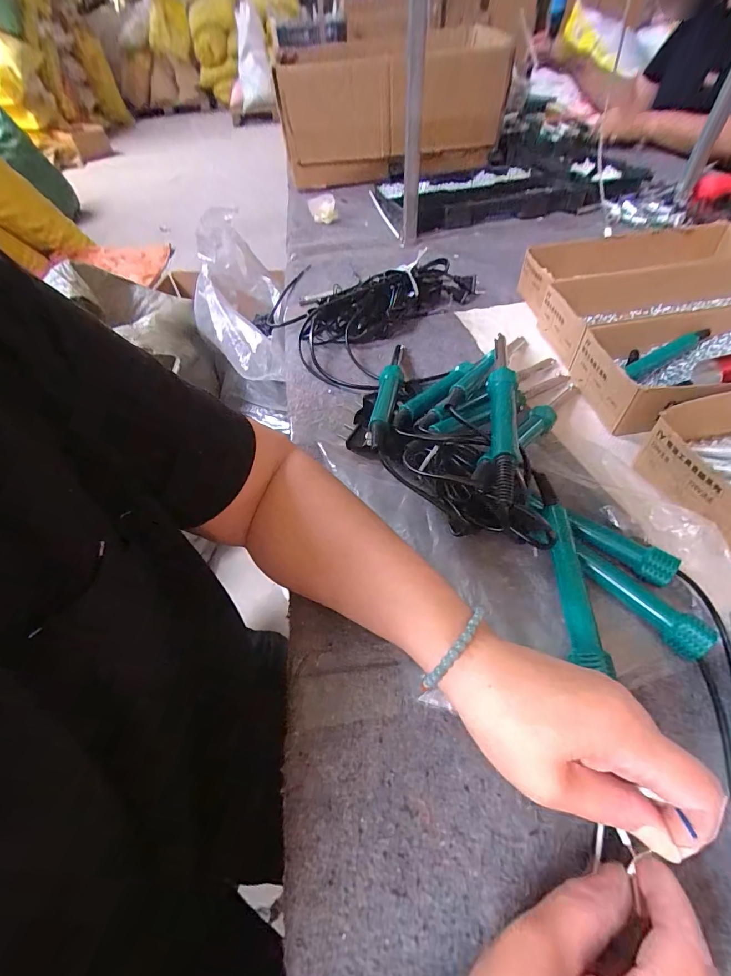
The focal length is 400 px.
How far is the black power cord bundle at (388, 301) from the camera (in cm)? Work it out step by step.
Edges: (304, 340), (468, 276)
Real size ≈ 23.1 cm
Apparent size = √((468 − 304)² + (340 − 276)²) = 176 px
Depth = focal length × real size ÷ apparent size = 400 × 23.1 ÷ 176 = 52.5 cm
